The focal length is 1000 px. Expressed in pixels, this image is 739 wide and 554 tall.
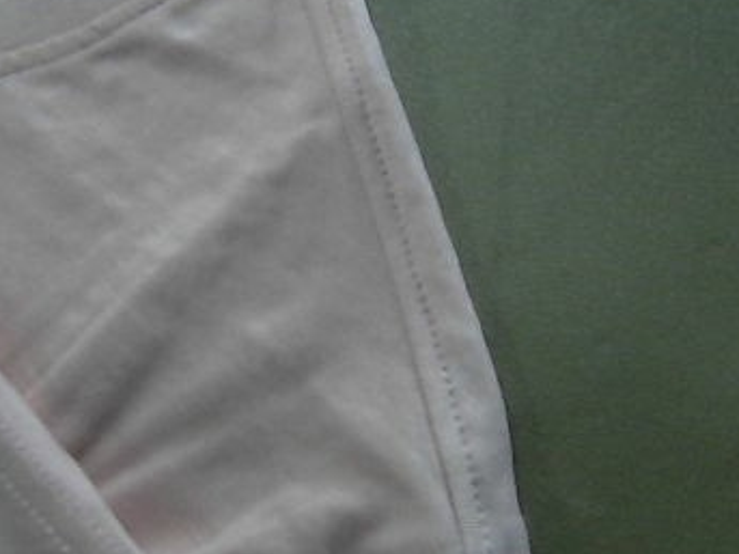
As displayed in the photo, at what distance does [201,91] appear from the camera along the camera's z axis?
0.191 m

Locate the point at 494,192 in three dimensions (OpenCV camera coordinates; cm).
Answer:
(2.2, -1.5, 18.0)

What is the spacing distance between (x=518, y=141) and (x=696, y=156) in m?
0.030

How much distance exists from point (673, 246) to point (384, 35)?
0.213ft

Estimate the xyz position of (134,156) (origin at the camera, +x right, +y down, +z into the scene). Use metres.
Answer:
(-0.046, -0.023, 0.191)

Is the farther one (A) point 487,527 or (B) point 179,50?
(B) point 179,50

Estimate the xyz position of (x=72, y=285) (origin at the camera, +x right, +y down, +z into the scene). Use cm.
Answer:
(-5.7, 0.2, 18.8)

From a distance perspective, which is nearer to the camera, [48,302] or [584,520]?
[584,520]

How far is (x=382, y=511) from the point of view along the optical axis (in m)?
0.172

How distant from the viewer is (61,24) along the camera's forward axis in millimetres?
197

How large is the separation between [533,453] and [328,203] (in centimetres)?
5.7

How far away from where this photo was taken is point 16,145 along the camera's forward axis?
19.5 centimetres

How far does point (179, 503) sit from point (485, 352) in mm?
61

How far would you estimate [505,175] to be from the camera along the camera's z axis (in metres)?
0.181

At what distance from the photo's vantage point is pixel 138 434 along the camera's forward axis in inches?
7.12

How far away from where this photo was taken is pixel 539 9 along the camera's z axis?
18.5 cm

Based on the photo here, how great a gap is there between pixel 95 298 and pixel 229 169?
35 mm

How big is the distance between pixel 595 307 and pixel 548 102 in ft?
0.124

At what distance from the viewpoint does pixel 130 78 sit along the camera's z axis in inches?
7.63

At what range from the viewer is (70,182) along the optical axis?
19.2cm
